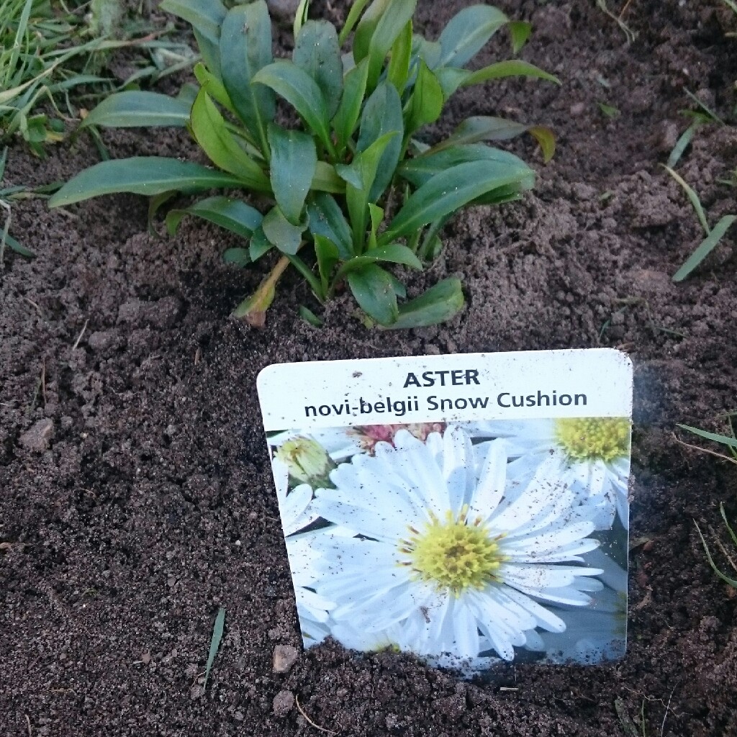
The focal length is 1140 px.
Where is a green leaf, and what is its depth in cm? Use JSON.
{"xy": [142, 178], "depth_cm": 24.2}
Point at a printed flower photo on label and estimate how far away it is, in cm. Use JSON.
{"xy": [460, 539], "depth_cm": 22.8}
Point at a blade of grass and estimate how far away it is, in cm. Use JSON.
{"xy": [214, 641], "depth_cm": 23.9}
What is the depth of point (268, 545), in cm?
24.4
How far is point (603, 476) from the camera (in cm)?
22.2
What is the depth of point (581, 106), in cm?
28.7
